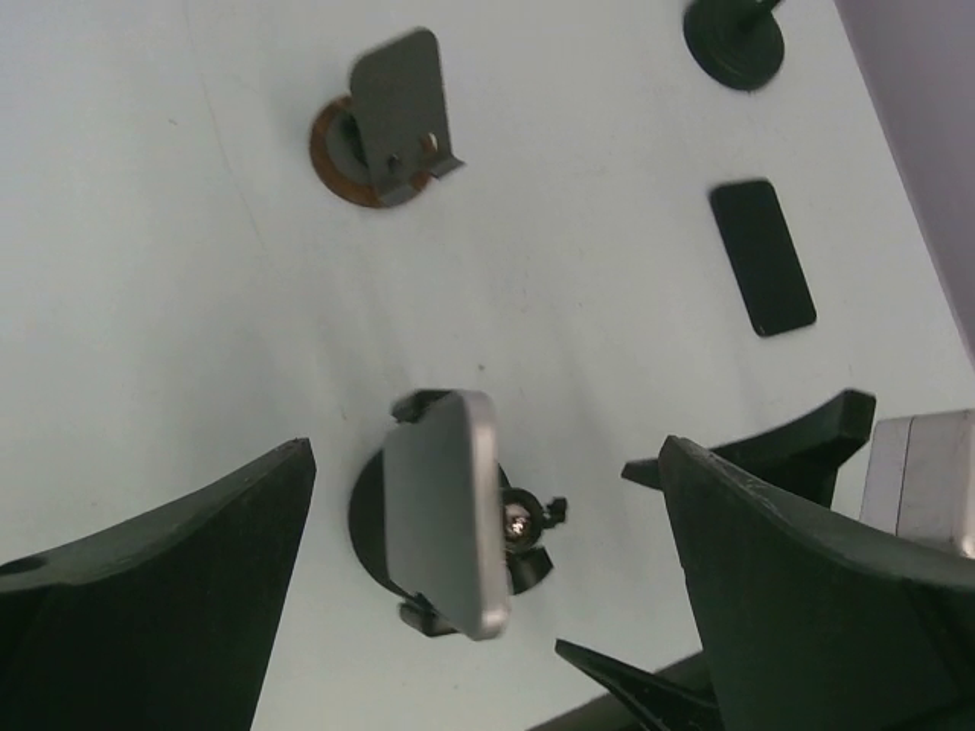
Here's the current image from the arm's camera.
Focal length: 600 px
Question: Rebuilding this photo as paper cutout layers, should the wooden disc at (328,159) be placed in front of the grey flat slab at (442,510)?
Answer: no

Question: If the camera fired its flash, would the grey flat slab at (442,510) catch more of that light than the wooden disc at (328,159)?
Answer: yes

